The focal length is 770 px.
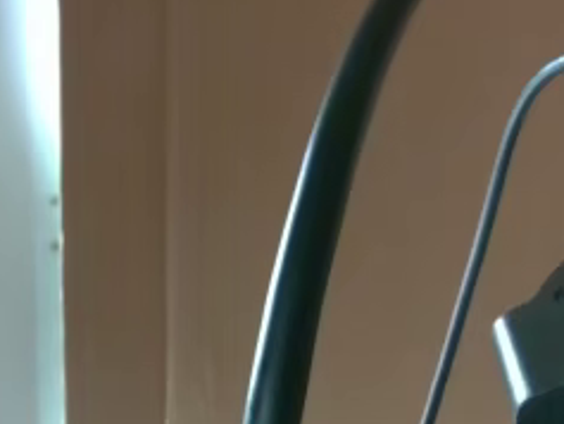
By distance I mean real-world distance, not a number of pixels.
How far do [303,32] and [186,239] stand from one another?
11.33 inches

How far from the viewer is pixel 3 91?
2.106 m

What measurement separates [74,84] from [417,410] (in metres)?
0.590

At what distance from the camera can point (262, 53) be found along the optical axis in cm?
94.6

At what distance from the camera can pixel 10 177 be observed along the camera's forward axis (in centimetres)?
211.8

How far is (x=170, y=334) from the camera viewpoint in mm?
976

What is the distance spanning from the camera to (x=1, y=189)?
2119 millimetres

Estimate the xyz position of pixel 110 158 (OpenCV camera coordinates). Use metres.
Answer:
(-0.213, -0.065, 0.955)

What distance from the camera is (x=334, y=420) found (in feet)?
3.221

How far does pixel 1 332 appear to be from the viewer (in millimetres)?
2136

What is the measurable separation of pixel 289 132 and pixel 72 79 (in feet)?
0.890

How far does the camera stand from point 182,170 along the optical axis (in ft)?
3.145

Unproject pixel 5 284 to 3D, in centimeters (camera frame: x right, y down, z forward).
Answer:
(-77.9, 20.5, 213.0)

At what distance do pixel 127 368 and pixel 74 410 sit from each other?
0.090 m

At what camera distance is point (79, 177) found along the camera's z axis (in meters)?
0.954

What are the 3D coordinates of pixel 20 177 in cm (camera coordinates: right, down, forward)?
(-72.7, -9.4, 211.9)

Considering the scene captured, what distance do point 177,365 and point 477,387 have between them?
1.246 feet
